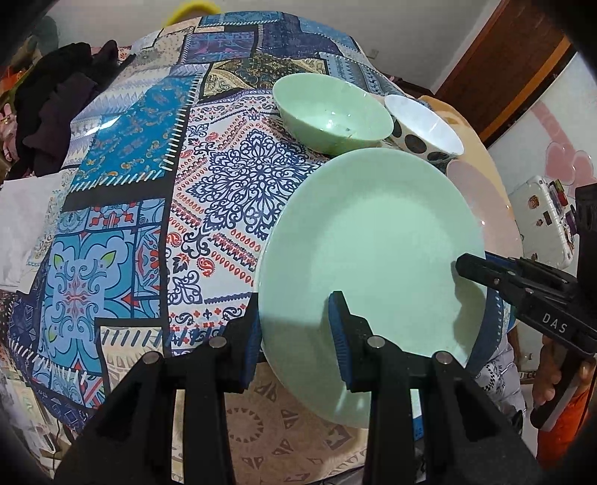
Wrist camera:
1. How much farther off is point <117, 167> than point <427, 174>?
4.0 centimeters
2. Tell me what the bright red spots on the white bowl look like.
The white bowl's spots are dark, not red.
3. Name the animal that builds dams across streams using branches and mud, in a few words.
The beaver.
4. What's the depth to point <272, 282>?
11.1 centimeters
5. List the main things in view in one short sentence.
There are plates, bowls, a patterned patchwork cloth, dark clothing and black gripper parts.
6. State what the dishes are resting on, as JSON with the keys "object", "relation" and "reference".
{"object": "dishes", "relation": "on", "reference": "patterned cloth"}
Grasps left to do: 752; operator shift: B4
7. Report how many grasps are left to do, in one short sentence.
There are 752 grasps left to do.
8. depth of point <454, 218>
16.0 centimeters
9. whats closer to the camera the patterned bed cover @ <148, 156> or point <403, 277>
point <403, 277>
